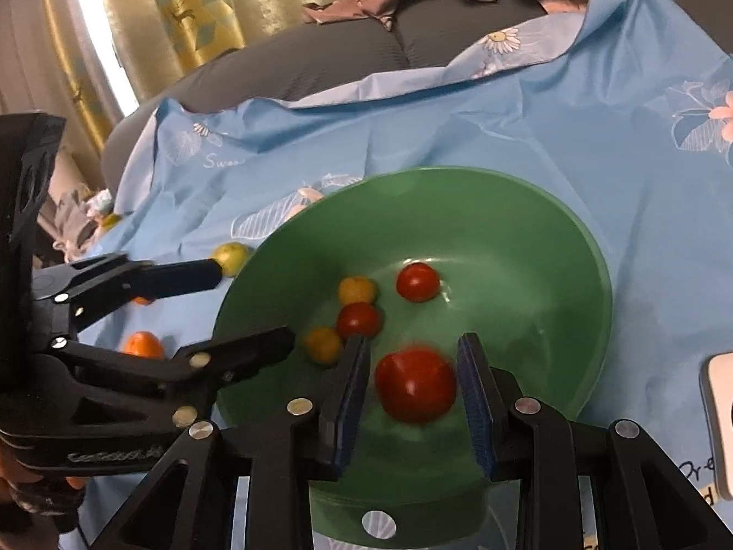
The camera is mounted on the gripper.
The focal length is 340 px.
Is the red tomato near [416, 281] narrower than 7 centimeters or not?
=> Yes.
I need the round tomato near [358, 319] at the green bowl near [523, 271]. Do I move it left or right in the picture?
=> right
